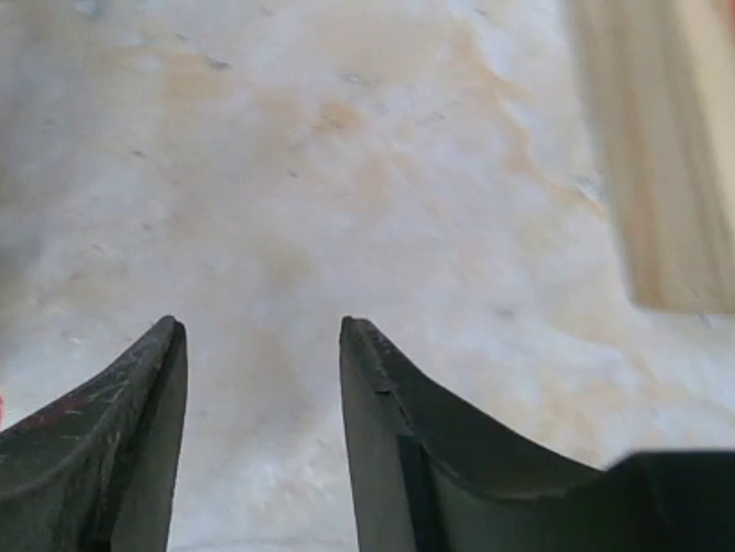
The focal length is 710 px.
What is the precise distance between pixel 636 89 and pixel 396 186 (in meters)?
0.076

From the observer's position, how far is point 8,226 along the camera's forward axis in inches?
7.92

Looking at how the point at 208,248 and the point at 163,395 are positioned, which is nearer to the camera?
the point at 163,395

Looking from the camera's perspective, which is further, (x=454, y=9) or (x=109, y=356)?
(x=454, y=9)

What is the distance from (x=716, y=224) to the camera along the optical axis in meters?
0.196

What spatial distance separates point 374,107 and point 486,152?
0.039m

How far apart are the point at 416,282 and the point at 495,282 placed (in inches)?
1.03

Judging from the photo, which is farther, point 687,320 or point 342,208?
point 687,320

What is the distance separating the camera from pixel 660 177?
0.214 meters

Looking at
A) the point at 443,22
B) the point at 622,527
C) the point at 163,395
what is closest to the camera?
the point at 622,527

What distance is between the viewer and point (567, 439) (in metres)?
0.239

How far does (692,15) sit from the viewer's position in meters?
0.190

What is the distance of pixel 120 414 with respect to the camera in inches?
3.53

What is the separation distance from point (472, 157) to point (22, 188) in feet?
0.464

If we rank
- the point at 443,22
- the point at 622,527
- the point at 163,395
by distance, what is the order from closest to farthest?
the point at 622,527 → the point at 163,395 → the point at 443,22

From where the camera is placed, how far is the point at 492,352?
23.4cm

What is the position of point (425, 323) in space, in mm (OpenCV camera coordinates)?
(18, 15, 229)

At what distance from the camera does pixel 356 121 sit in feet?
0.737

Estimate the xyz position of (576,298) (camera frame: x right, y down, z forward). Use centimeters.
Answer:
(6.8, 0.7, 24.0)

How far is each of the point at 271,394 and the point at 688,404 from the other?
0.454 feet

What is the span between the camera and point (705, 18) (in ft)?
0.626

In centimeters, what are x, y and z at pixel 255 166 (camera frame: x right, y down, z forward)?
(-3.5, -3.4, 21.7)
